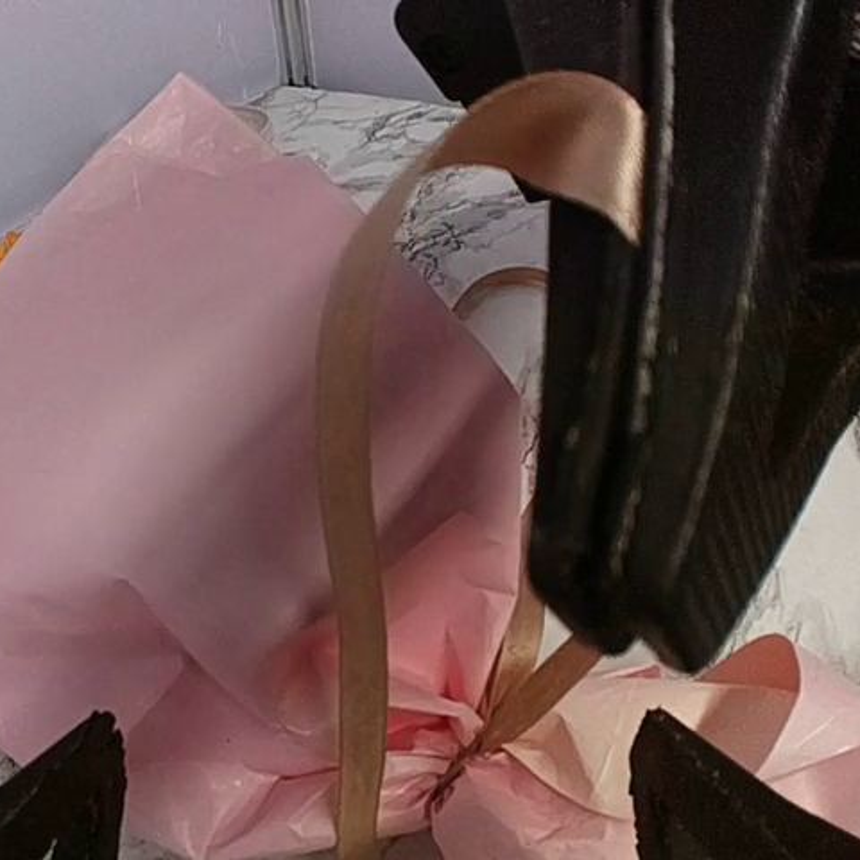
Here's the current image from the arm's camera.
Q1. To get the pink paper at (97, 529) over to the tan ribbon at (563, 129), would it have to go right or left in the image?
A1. right

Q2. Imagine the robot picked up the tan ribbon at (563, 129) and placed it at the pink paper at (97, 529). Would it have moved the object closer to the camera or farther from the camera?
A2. farther

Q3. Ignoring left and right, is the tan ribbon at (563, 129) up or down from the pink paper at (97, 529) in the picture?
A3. up

